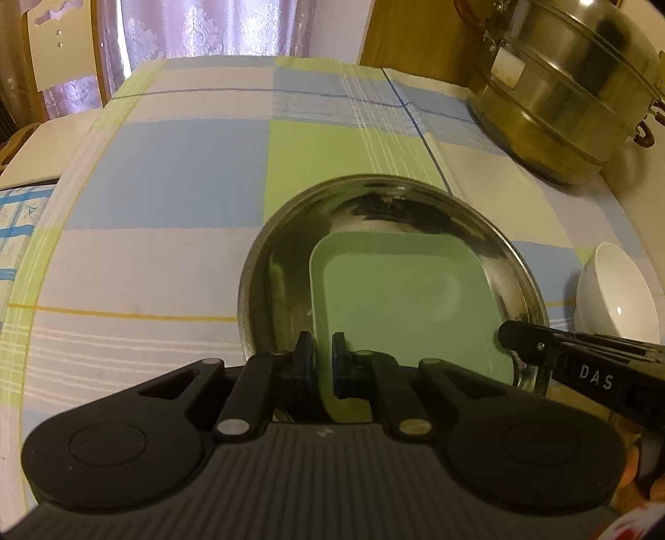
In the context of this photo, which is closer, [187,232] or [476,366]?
[476,366]

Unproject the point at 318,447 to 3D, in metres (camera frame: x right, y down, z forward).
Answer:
(-0.001, 0.037, 0.054)

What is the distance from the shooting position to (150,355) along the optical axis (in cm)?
15.9

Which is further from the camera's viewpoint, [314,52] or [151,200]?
[314,52]

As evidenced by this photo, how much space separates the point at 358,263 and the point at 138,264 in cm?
15.7

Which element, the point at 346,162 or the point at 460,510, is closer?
the point at 460,510

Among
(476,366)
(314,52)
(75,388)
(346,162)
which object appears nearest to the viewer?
(75,388)

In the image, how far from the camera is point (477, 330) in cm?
20.5

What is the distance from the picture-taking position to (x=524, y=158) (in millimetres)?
337

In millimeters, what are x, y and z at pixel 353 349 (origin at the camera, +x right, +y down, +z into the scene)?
(17, 54, 185)

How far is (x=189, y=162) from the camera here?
249 mm

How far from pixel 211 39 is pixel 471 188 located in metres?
1.297

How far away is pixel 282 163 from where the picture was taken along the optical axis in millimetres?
266

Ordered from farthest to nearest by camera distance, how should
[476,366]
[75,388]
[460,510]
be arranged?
[476,366]
[75,388]
[460,510]

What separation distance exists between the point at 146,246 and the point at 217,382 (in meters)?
0.157

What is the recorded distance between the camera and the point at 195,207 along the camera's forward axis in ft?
0.735

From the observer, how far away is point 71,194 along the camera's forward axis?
0.684ft

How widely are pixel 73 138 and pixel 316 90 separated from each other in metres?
0.952

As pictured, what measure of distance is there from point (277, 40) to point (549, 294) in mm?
1338

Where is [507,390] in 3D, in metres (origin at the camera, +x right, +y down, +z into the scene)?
(0.050, 0.035, 0.068)

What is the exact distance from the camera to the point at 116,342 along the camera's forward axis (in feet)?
0.517

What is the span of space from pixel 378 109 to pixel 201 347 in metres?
0.336

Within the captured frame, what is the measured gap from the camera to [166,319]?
0.570ft
